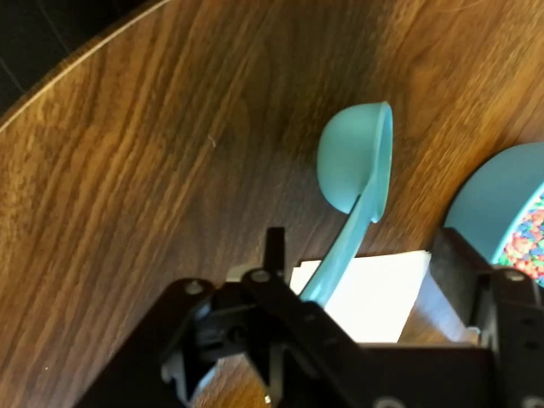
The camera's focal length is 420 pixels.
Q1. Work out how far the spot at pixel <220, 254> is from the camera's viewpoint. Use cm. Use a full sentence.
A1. The distance from the camera to the spot at pixel <220, 254> is 24 cm.

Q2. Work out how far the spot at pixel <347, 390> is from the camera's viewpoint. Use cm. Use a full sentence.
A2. The distance from the camera to the spot at pixel <347, 390> is 7 cm.

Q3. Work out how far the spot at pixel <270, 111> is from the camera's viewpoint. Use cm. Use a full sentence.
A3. The distance from the camera to the spot at pixel <270, 111> is 21 cm.

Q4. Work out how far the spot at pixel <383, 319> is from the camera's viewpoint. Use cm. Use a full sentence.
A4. The distance from the camera to the spot at pixel <383, 319> is 34 cm.

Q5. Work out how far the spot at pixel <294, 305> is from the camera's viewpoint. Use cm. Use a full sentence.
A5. The distance from the camera to the spot at pixel <294, 305> is 10 cm.

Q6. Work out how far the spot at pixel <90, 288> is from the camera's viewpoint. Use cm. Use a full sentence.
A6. The distance from the camera to the spot at pixel <90, 288> is 21 cm.

